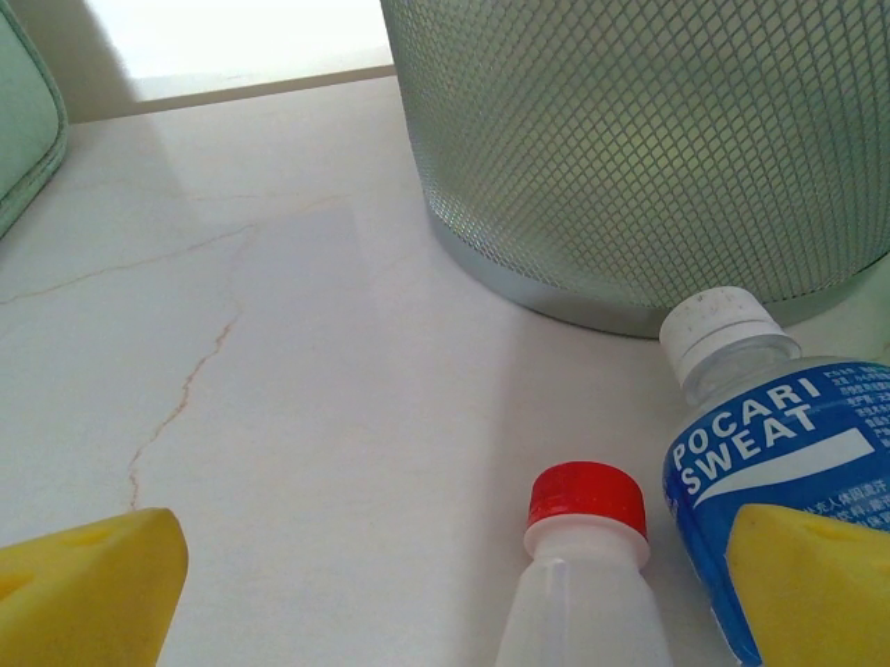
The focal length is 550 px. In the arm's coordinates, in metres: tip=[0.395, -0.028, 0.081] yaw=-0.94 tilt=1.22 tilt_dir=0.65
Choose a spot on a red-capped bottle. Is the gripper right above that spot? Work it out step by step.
Red-capped bottle: at (584, 556)
Where the gripper would land: (472, 641)
Gap right in the picture ≈ 0.026 m
Gap up in the picture ≈ 0.009 m
Picture right, in the arm's axes = (cos(yaw), sin(yaw)) = (cos(-0.94), sin(-0.94)) = (0.590, -0.808)
Picture up, in the arm's axes = (-sin(yaw), cos(yaw)) = (0.808, 0.590)
Move = gap right * picture right + gap up * picture up = 0.026 * (0.590, -0.808) + 0.009 * (0.808, 0.590) = (0.023, -0.016) m
Goal = tip + move = (0.395, -0.028) + (0.023, -0.016) = (0.418, -0.044) m
Length of the move = sqrt(0.023^2 + (-0.016)^2) = 0.028 m
Lined up (within 0.02 m)? 0.028 >= 0.02, so no
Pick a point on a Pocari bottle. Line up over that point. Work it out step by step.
Pocari bottle: at (758, 445)
Where the gripper would land: (472, 641)
Gap right in the picture ≈ 0.059 m
Gap up in the picture ≈ 0.019 m
Picture right, in the arm's axes = (cos(yaw), sin(yaw)) = (cos(-0.94), sin(-0.94)) = (0.590, -0.808)
Picture up, in the arm's axes = (-sin(yaw), cos(yaw)) = (0.808, 0.590)
Move = gap right * picture right + gap up * picture up = 0.059 * (0.590, -0.808) + 0.019 * (0.808, 0.590) = (0.050, -0.036) m
Goal = tip + move = (0.395, -0.028) + (0.050, -0.036) = (0.445, -0.064) m
Length of the move = sqrt(0.050^2 + (-0.036)^2) = 0.062 m
Lined up before moving (within 0.02 m)? 0.062 >= 0.02, so no
